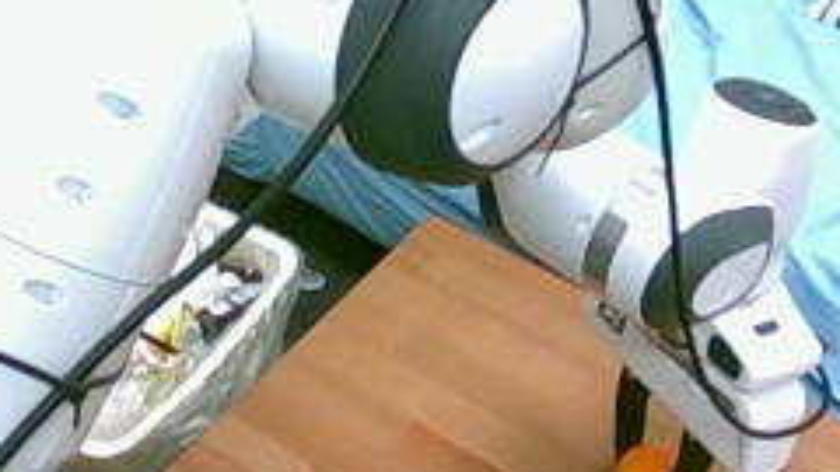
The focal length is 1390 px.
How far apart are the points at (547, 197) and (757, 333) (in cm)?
17.8
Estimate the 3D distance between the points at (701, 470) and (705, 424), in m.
0.062
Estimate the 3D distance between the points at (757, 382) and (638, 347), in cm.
13.5
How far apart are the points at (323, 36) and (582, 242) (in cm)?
40.4
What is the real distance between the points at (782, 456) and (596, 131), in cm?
38.6
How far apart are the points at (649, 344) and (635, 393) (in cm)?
5.8
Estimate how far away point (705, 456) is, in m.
1.001
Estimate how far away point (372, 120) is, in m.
0.478
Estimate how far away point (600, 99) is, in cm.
63.3
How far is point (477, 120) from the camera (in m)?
0.472
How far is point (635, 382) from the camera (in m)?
1.050
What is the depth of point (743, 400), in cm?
91.3
